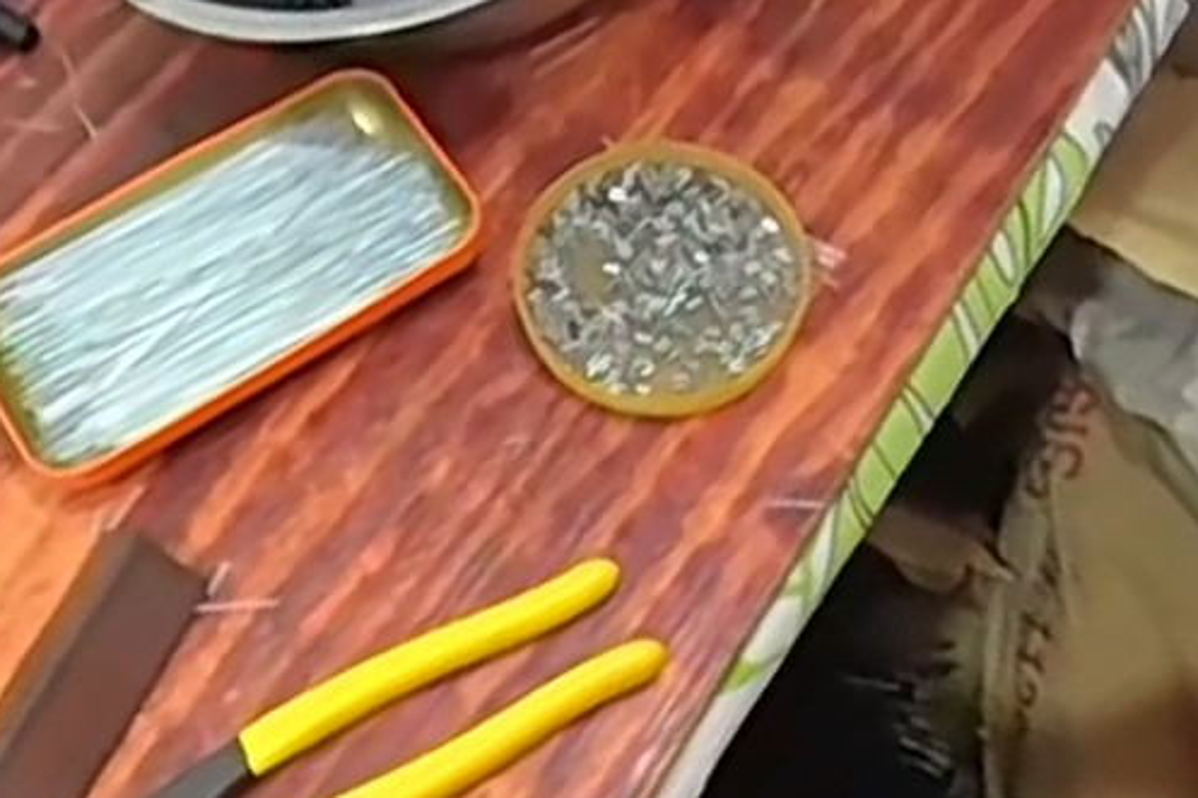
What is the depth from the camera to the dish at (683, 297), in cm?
49.8
